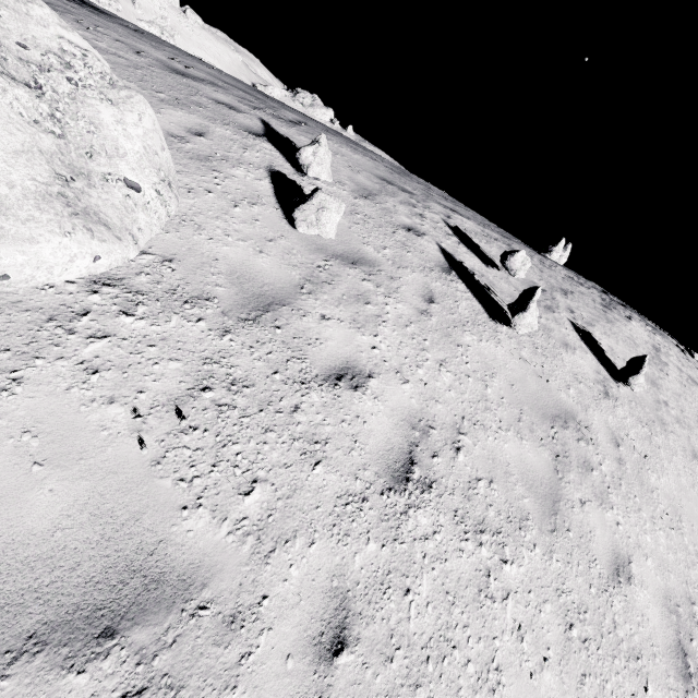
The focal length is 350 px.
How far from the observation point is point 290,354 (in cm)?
348

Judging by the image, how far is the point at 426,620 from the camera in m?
2.72

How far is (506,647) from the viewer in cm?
293

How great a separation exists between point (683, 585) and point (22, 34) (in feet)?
32.0

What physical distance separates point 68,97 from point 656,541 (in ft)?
28.8

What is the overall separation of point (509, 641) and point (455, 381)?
2.64 meters

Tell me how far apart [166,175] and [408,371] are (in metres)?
3.50

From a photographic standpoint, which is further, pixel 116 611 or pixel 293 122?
pixel 293 122

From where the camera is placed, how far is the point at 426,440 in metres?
3.77

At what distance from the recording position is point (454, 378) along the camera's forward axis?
182 inches

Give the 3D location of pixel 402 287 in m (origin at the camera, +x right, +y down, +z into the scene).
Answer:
(0.81, -0.93, 5.24)

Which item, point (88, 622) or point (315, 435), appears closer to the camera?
point (88, 622)

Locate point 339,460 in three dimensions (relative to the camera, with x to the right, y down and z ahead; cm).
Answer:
(-8, 99, 310)

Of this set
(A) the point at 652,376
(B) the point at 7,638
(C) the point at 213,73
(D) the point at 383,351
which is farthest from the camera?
(A) the point at 652,376

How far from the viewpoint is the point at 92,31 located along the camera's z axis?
19.4 ft

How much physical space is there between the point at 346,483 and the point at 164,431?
1.51 meters

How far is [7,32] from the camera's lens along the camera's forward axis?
118 inches

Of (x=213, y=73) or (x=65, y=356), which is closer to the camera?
(x=65, y=356)

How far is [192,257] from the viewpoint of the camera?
3.56 metres

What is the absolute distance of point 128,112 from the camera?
3506 millimetres

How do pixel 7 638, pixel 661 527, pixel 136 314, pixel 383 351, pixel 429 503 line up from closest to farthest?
pixel 7 638 → pixel 136 314 → pixel 429 503 → pixel 383 351 → pixel 661 527

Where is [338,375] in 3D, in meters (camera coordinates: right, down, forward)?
(-0.11, 0.28, 3.64)

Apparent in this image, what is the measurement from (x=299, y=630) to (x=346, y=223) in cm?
507
